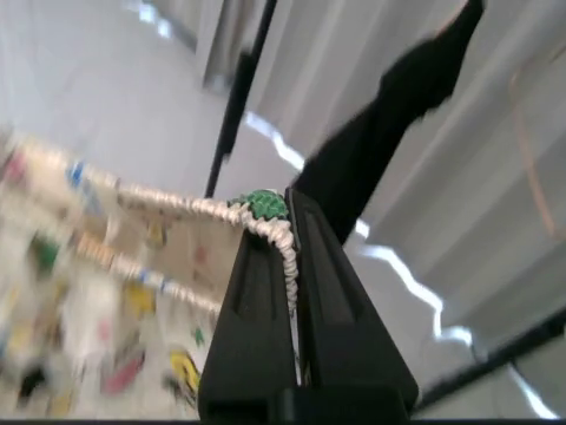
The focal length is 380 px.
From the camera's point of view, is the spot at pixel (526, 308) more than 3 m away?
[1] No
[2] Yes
1
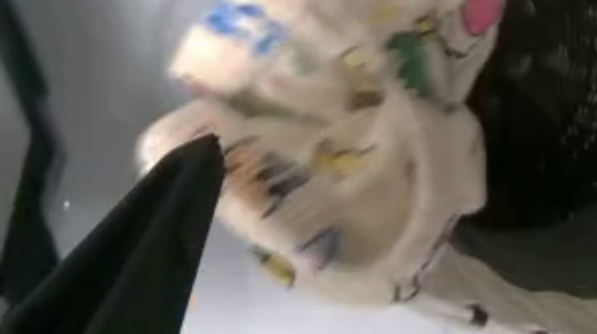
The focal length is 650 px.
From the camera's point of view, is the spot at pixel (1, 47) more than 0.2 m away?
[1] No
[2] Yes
2
